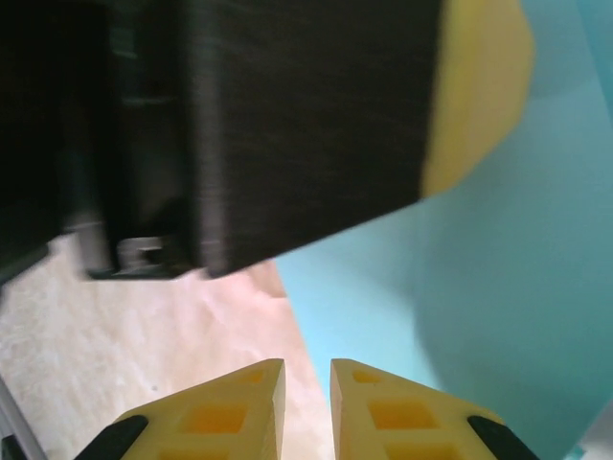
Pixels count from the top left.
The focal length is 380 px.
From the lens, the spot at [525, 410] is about 9.3 cm away.
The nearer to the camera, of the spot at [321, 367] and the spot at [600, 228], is the spot at [600, 228].
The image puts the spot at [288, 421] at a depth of 14.4 cm.
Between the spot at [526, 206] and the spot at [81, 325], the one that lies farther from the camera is the spot at [81, 325].
